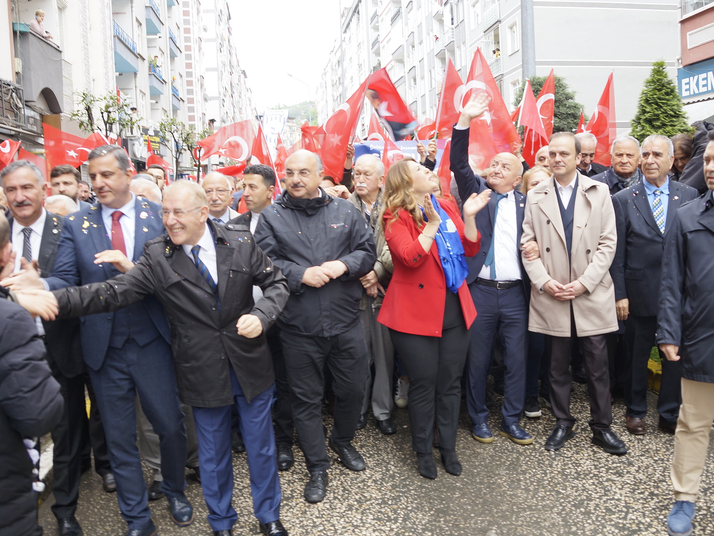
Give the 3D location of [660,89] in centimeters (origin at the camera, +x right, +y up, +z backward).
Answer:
(823, 483, -1631)

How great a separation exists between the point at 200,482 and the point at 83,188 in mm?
7680

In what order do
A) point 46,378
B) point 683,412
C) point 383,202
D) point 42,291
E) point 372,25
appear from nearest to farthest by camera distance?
point 46,378 → point 42,291 → point 683,412 → point 383,202 → point 372,25

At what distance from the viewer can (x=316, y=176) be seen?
434cm

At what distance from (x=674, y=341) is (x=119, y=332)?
10.6 ft

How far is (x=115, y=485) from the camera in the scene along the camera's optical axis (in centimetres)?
443

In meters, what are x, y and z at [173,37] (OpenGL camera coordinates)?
(-13.49, 17.06, -46.98)

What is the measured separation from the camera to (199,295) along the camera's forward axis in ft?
11.6

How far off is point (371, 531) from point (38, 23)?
18677 millimetres

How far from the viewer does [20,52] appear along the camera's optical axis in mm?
16637

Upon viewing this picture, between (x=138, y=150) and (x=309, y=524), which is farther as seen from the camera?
(x=138, y=150)

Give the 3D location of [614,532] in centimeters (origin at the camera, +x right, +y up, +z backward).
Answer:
(146, -149, -342)

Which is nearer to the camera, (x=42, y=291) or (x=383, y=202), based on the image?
(x=42, y=291)

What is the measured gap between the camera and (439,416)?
449 cm

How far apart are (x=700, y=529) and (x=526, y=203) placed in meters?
2.61

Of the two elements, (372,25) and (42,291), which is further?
(372,25)

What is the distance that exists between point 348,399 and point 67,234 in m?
2.10

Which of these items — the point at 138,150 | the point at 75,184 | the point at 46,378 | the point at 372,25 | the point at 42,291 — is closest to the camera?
the point at 46,378

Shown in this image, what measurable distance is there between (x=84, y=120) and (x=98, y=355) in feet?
62.4

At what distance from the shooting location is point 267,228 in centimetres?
435

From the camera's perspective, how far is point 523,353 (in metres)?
4.91

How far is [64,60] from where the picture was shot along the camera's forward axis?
67.1 ft

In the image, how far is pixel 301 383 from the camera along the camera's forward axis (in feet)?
13.9
